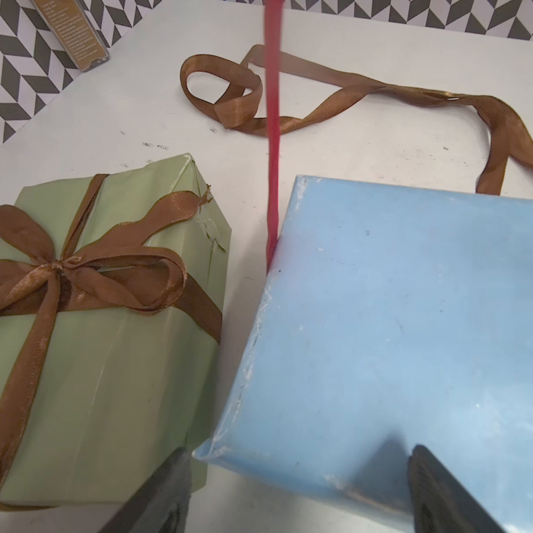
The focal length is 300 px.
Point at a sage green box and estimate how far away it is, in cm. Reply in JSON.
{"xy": [90, 345], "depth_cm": 14.3}
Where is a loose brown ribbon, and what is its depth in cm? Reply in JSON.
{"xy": [236, 108], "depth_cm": 29.6}
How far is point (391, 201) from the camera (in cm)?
14.2
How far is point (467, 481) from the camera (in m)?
0.090
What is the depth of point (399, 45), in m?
0.339
